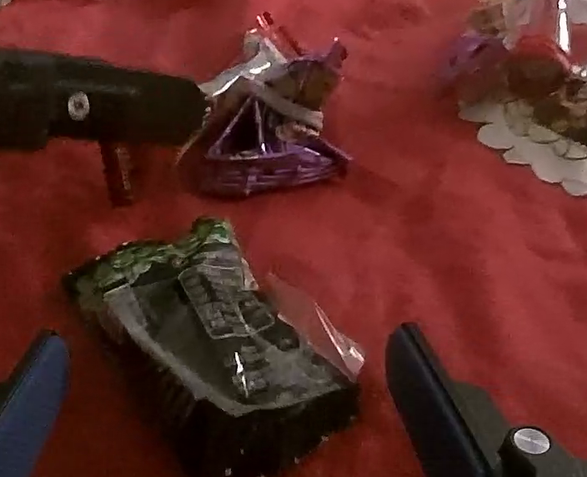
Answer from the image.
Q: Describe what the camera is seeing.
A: Several crumpled wrappers or packets lie on a red cloth surface, including a mostly black one near the front and a purple one behind it. Dark gripper parts come in from the left and along the bottom edge. In the upper right corner there is a partly visible cluster of shiny items beside a pale, scalloped shape.
Q: Now determine: the point at (x=42, y=111) or the point at (x=203, y=204), which is farther from the camera? Reply in plain English.
A: That's the point at (x=203, y=204).
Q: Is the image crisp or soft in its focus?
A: Soft and slightly blurry
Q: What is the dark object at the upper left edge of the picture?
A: Part of a black gripper
Q: How much distance separates the camera from the purple wrapper at (x=271, y=139)? Reply in plain English.
A: It's about 17.5 centimeters away.
Q: From this vantage point, how far off is the point at (x=519, y=337)? Reply in plain English.
A: Close to 13.7 centimeters.
